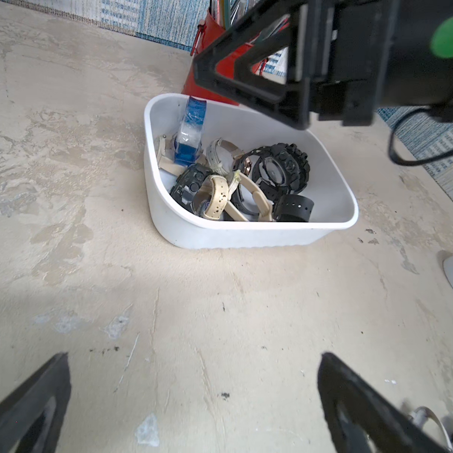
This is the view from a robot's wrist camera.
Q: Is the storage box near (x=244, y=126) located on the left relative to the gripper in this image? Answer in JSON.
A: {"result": false}
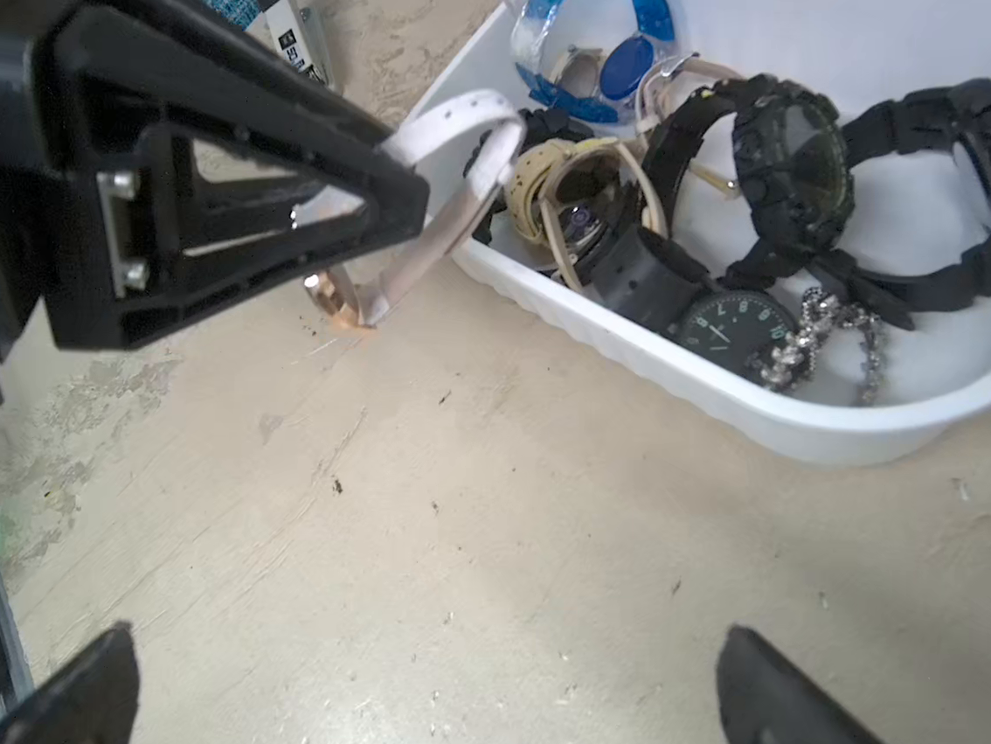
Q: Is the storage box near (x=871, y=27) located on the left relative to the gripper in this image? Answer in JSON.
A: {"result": false}
